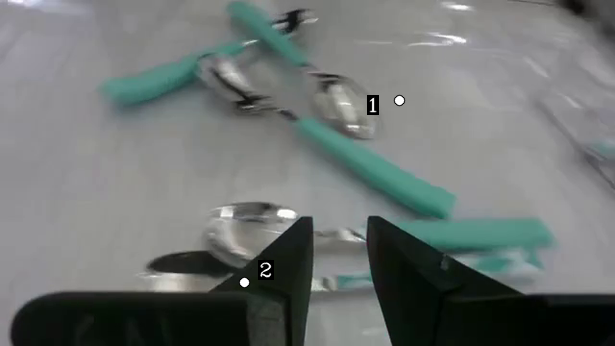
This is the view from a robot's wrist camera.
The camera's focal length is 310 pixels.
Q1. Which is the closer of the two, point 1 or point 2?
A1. Between point 1 and point 2, the one more in the foreground is point 2.

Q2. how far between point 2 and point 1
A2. The actual distance between point 2 and point 1 is close to 23.2 cm.

